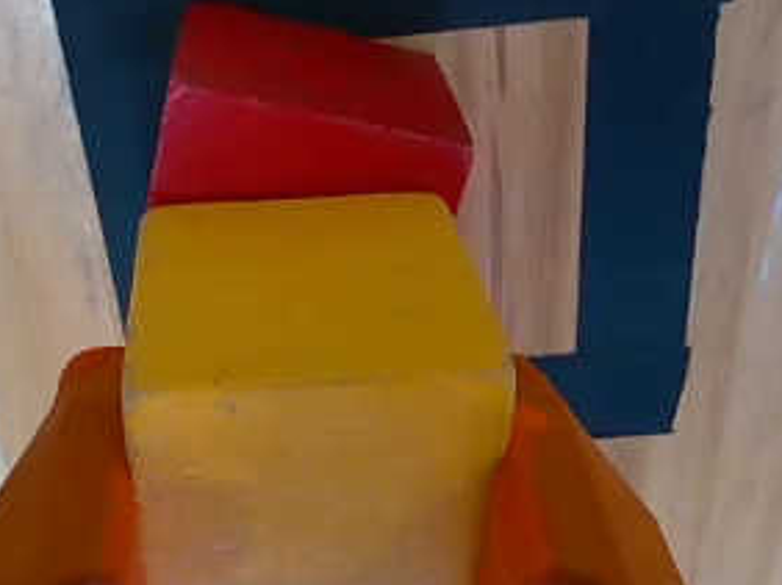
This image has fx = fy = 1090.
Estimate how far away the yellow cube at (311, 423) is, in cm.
11.6
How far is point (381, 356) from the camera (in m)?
0.116
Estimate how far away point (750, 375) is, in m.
0.202
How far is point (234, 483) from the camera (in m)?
0.120
